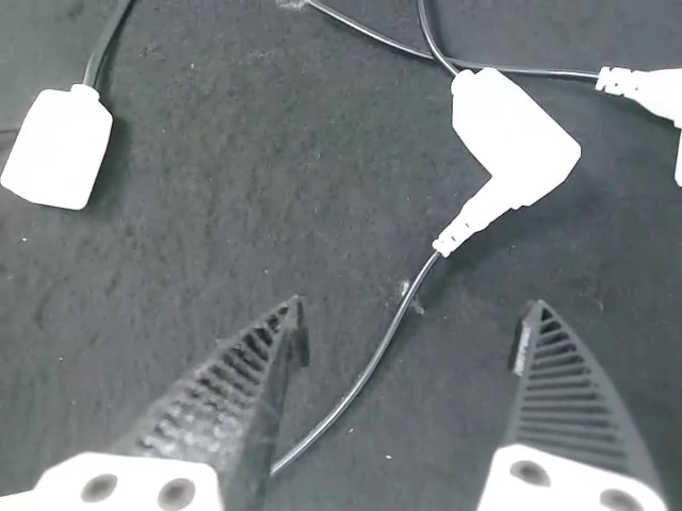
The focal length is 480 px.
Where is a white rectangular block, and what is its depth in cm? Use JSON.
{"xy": [57, 144], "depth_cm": 21.4}
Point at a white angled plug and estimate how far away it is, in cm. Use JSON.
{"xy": [512, 144], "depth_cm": 18.2}
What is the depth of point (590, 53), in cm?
20.7
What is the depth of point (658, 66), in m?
0.20
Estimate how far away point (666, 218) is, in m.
0.19
